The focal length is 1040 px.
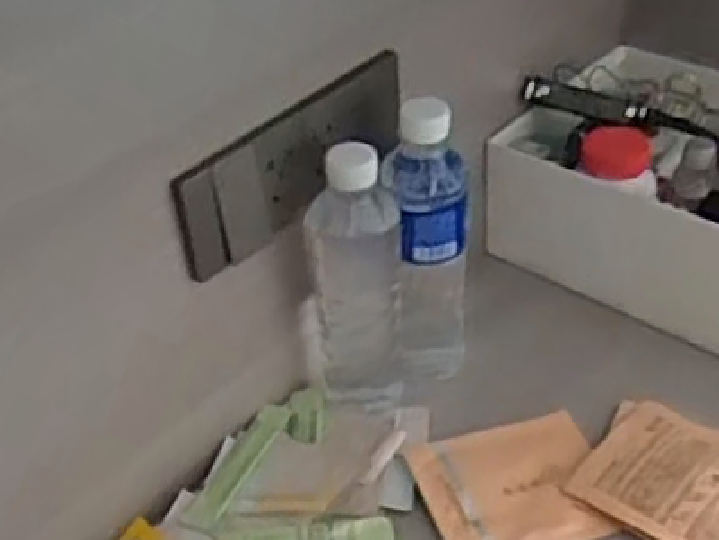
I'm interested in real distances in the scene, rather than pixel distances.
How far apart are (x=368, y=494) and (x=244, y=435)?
9.6cm

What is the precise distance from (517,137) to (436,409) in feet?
0.820

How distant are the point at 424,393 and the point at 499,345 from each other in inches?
2.83

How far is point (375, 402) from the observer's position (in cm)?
77.6

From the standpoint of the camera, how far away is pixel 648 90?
0.914 meters

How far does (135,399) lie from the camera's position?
67.7 centimetres

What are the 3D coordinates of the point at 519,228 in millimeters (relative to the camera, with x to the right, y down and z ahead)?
(128, -33, 843)

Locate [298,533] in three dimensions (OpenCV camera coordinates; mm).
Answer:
(-39, 169, 662)

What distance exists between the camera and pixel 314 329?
0.740 meters

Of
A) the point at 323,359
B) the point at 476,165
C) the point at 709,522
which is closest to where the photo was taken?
the point at 709,522

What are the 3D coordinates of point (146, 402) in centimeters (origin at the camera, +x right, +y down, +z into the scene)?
(-14.2, 8.8, 68.3)

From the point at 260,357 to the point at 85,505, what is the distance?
0.511 ft

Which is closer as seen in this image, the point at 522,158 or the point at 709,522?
the point at 709,522

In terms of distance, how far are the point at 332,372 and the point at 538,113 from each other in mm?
281

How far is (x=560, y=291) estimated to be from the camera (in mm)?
855

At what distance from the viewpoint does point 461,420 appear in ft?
2.491

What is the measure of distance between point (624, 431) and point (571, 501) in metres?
0.072

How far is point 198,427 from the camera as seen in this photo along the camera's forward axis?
72.0 cm

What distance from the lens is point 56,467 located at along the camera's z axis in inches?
25.67

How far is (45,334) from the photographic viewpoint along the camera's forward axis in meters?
0.621

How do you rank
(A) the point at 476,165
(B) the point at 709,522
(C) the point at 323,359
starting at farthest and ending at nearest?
(A) the point at 476,165 > (C) the point at 323,359 > (B) the point at 709,522

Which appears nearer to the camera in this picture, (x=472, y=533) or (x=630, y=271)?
(x=472, y=533)

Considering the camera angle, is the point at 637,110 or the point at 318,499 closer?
the point at 318,499
